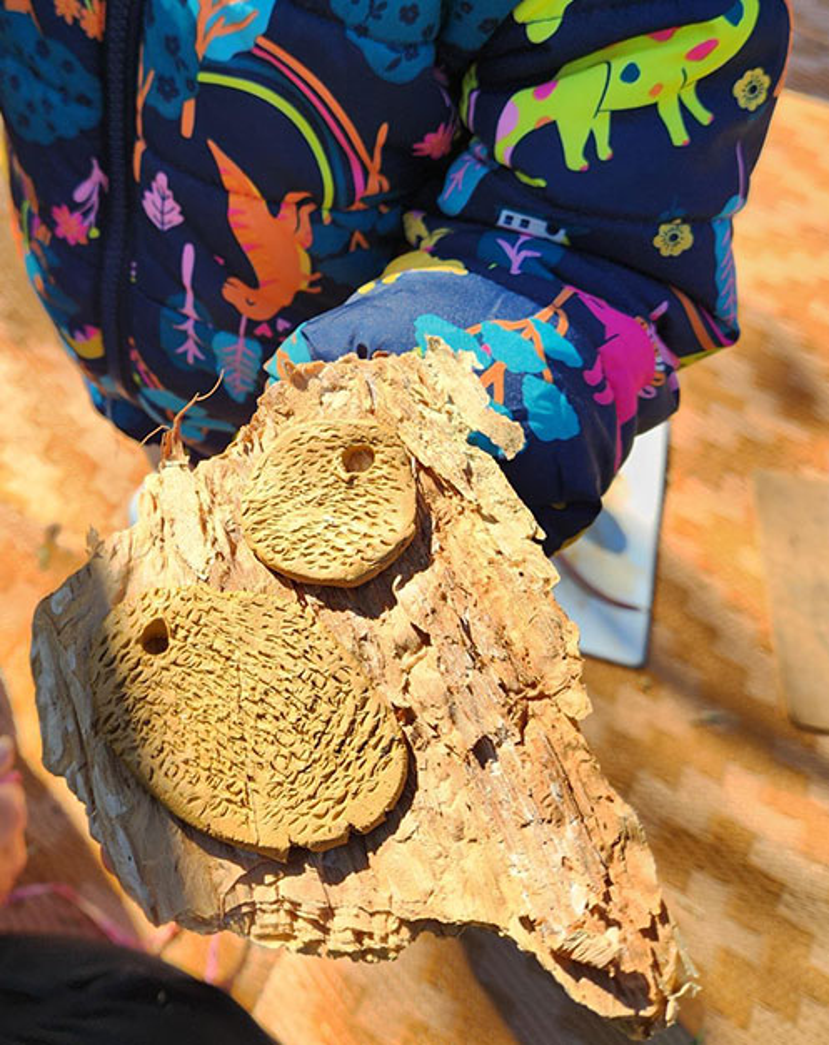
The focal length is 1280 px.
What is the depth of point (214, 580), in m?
0.38
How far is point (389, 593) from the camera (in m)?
0.38
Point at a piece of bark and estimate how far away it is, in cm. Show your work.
Pixel: (442, 690)
Edge pixels: (172, 434), (638, 1035)
Apparent span = √((638 − 172)² + (1035 − 434)²) = 760 px
Real span ≈ 21.0 cm
Depth = focal length × real span ÷ apparent span = 1280 × 21.0 ÷ 760 = 35.4 cm
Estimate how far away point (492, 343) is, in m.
0.41
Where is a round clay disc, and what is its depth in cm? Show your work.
Pixel: (244, 718)
Edge pixels: (100, 628), (391, 805)
Apparent span = √((391 − 100)² + (805 − 628)²) = 341 px
Real span ≈ 9.3 cm
Depth = focal length × real span ÷ apparent span = 1280 × 9.3 ÷ 341 = 34.9 cm
